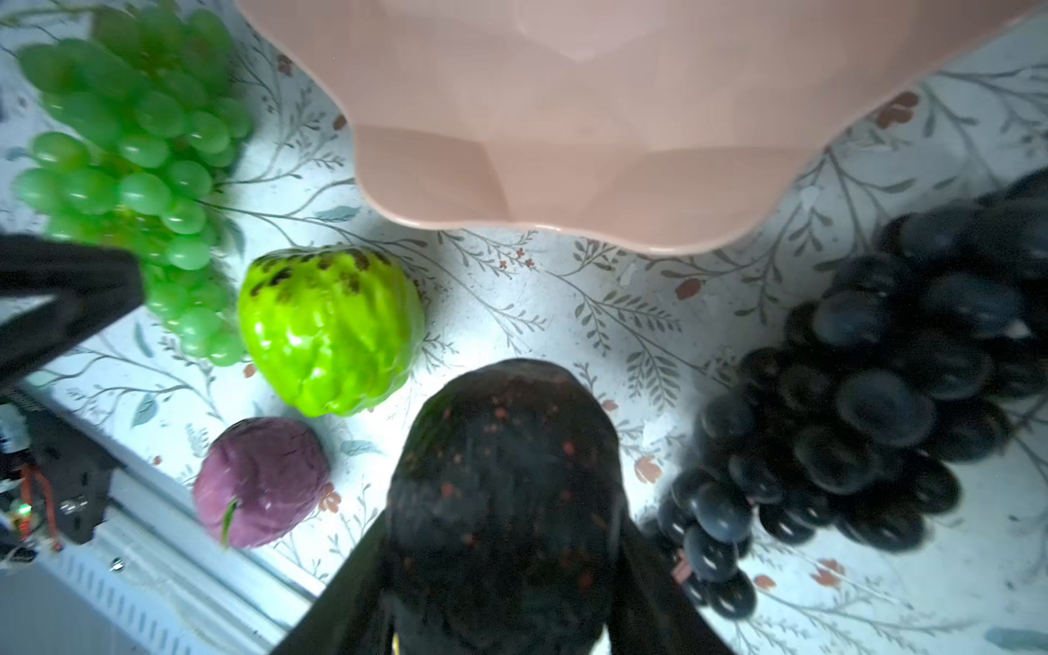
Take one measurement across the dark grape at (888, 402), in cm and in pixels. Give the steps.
Actual size: about 1.7 cm
Opposite edges: (867, 434), (904, 379)
Size in pixels = sqrt((904 - 867)^2 + (434 - 379)^2) = 66 px
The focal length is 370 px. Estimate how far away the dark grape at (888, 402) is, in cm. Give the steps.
Depth = focal length * actual size / size in pixels = 370 * 1.7 / 66 = 9.5 cm
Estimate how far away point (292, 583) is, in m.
0.228
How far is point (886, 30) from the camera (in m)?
0.105
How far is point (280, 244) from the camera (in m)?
0.210
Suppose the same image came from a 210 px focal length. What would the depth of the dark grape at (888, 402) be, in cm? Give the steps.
Depth = focal length * actual size / size in pixels = 210 * 1.7 / 66 = 5.4 cm
